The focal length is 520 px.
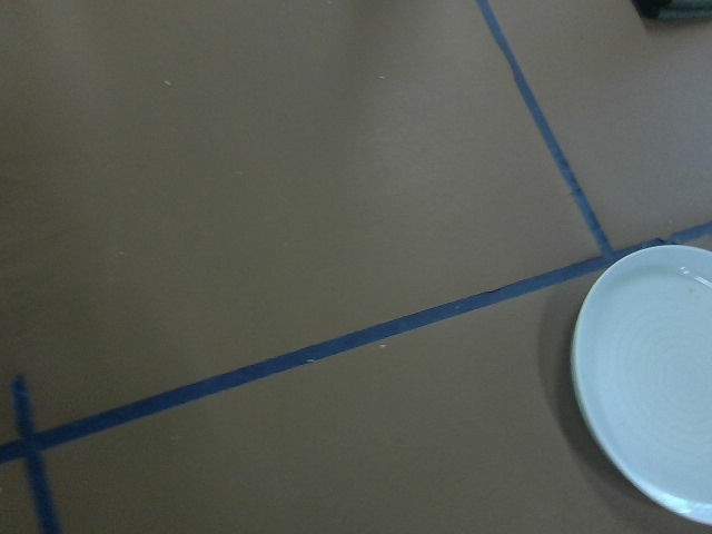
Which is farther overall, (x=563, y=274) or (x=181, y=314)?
(x=563, y=274)

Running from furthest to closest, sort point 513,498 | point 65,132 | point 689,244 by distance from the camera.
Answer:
1. point 689,244
2. point 65,132
3. point 513,498

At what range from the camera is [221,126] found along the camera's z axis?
14.27 inches

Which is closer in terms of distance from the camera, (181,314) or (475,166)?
(181,314)

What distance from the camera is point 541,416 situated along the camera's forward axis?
338 mm

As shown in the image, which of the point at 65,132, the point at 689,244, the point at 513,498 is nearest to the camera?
the point at 513,498

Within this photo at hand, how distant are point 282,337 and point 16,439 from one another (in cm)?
15.9

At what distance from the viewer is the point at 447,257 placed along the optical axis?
1.180 feet

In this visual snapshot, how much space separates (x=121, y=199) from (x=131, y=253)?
0.124 ft

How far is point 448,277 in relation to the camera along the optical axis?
14.00 inches

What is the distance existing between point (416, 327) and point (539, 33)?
0.897 ft

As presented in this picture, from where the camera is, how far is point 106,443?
0.296 metres

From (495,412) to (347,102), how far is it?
241 mm

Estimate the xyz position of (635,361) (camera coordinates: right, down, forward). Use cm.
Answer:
(19.2, 6.2, 35.5)

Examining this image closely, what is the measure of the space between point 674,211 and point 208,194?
349 millimetres

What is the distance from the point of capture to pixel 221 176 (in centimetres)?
35.2

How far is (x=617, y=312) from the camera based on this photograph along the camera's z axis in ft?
1.183

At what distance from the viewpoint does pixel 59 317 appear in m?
0.312

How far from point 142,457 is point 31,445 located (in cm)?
6.1

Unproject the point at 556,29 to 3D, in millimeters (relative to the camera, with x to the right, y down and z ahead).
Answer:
(168, -202, 433)

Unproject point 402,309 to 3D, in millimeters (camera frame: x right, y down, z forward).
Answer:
(30, 26, 344)

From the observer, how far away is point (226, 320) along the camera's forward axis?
1.068ft

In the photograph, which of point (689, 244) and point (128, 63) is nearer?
point (128, 63)
